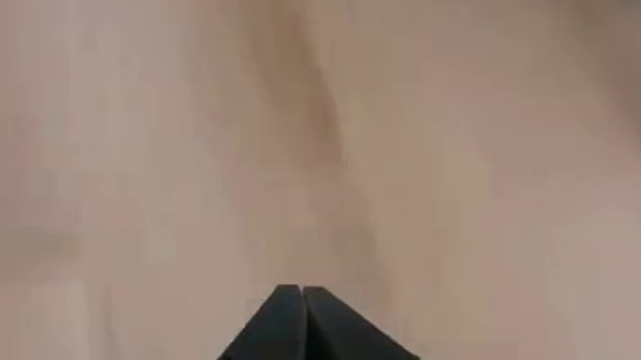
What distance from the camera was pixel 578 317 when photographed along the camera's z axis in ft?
0.635

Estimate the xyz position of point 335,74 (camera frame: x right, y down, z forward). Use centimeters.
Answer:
(0.5, -4.0, 23.0)

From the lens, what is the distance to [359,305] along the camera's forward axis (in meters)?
0.183

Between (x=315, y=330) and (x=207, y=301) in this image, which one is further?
(x=207, y=301)

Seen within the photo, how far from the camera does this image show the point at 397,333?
0.591 feet

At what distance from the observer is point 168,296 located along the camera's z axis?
6.82 inches

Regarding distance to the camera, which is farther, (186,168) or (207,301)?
(186,168)

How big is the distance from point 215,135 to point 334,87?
5.1cm

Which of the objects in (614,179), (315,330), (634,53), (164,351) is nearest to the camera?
(315,330)

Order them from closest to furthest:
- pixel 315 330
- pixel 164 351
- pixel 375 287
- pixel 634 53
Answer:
pixel 315 330, pixel 164 351, pixel 375 287, pixel 634 53

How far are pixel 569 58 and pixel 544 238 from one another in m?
0.088

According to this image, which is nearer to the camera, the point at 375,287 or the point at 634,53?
the point at 375,287

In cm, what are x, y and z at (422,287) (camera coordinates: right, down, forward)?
(3.2, 3.4, 19.0)

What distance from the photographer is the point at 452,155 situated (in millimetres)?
219

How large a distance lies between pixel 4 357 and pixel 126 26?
5.22 inches

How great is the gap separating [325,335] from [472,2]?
0.706 feet

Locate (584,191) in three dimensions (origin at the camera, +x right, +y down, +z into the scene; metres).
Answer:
(0.094, 0.005, 0.220)

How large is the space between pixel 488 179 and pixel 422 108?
36 mm

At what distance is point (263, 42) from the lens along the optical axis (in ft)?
0.762

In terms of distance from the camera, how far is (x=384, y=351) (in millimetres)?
77

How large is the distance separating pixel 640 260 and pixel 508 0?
0.123 m

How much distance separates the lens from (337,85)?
8.95 inches

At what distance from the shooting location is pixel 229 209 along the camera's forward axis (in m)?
0.192
